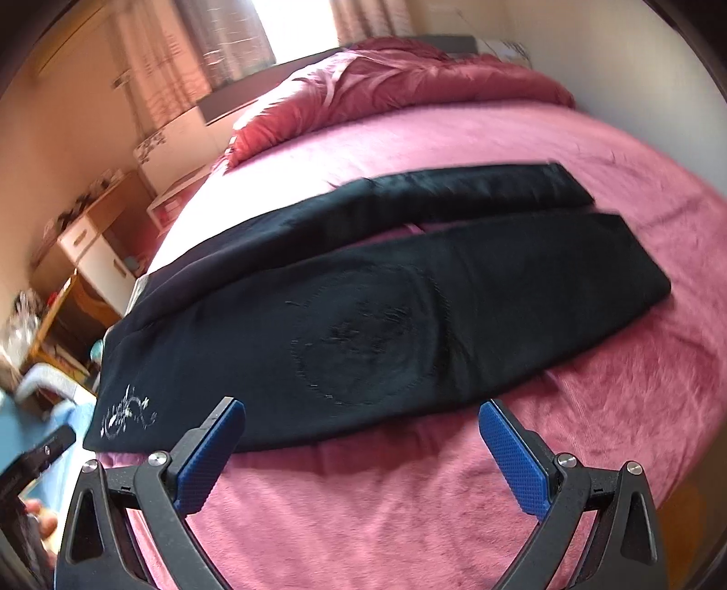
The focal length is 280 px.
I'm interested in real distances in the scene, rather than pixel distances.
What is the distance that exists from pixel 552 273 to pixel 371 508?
25.8 centimetres

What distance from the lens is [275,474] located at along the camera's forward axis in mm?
183

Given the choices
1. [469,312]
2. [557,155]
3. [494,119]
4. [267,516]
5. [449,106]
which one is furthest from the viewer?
[449,106]

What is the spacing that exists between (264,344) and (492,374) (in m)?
0.21

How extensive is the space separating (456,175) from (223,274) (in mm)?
336

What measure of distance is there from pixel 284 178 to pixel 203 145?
1.36 m

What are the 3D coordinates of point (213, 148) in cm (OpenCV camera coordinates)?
(-95.8, -96.9, 143.5)

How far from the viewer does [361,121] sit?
869 millimetres

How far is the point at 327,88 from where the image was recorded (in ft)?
2.84

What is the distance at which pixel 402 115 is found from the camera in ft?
2.67

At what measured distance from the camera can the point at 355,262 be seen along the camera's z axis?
29.5 centimetres

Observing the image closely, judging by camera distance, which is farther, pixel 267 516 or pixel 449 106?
pixel 449 106

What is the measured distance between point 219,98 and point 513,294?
6.165 ft

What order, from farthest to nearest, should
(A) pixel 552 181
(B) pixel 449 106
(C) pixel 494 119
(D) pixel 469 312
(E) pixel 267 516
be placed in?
(B) pixel 449 106 > (C) pixel 494 119 > (A) pixel 552 181 > (D) pixel 469 312 > (E) pixel 267 516

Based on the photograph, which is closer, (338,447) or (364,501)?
(364,501)

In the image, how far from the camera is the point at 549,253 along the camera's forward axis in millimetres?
241

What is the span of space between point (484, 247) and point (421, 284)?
80 millimetres

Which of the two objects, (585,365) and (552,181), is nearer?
(585,365)

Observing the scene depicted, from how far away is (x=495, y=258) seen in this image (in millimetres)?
254

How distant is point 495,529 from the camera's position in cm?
11.9

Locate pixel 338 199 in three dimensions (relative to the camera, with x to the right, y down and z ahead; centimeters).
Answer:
(-3.0, -11.6, 32.3)

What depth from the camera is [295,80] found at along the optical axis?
0.90 meters

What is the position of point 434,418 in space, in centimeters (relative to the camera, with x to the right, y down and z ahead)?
(5.3, 9.1, 18.9)
